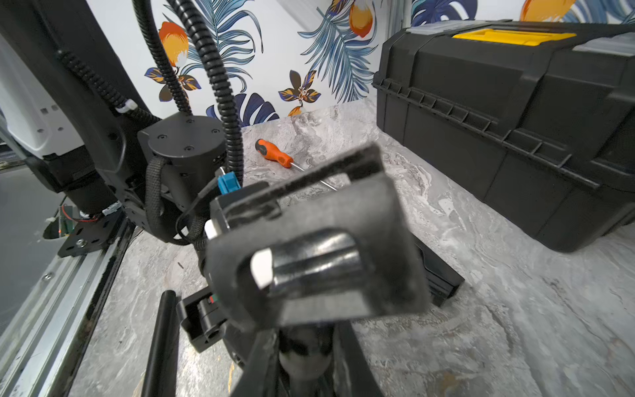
Of the spot at pixel (403, 321) and the orange-handled screwdriver located at (275, 155), the camera is farther from the orange-handled screwdriver located at (275, 155).
The depth of the spot at pixel (480, 101) is 29.1 centimetres.
The camera's distance to the spot at pixel (458, 365) comes out to 19.9 centimetres.
The range from the camera to the spot at pixel (88, 14) is 16.4 centimetres.
The camera is separated from the spot at pixel (274, 342) by 6.5 centimetres.
From where the picture was taken, the spot at pixel (107, 135) is about 18.4 centimetres away.
